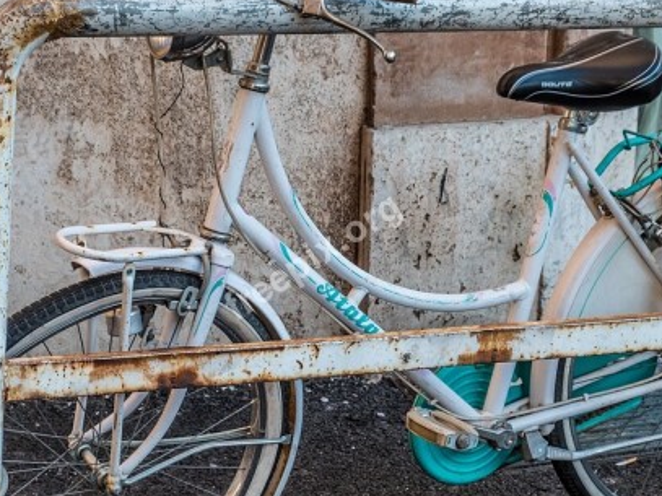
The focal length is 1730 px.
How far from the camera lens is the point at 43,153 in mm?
4887

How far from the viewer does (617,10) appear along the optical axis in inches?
132

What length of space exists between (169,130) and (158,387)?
72.3 inches

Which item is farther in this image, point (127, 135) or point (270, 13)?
point (127, 135)

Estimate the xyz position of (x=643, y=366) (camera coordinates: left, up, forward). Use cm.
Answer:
(-75, -28, 414)

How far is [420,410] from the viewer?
395 centimetres

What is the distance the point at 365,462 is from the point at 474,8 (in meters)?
1.83

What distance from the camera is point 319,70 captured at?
512cm

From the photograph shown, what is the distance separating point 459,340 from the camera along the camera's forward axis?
11.4 feet

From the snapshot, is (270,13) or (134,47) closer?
(270,13)

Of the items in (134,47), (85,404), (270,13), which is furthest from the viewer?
(134,47)

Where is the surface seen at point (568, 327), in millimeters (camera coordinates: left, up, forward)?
(-489, -164, 3559)

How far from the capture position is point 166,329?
3.56 meters

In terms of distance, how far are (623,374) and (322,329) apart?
1.34 metres

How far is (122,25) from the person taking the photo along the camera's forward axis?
9.82 feet

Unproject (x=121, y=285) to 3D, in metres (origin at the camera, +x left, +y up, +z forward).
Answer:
(0.42, -0.07, 3.44)

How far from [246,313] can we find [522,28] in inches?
32.6

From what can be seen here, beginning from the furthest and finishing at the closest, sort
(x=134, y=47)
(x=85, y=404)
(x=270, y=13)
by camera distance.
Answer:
(x=134, y=47), (x=85, y=404), (x=270, y=13)

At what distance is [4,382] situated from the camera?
313 centimetres

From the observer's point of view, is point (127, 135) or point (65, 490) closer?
point (65, 490)

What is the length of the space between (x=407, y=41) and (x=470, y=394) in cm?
141

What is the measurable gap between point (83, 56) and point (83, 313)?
1.58 metres

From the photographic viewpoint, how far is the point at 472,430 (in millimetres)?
3881
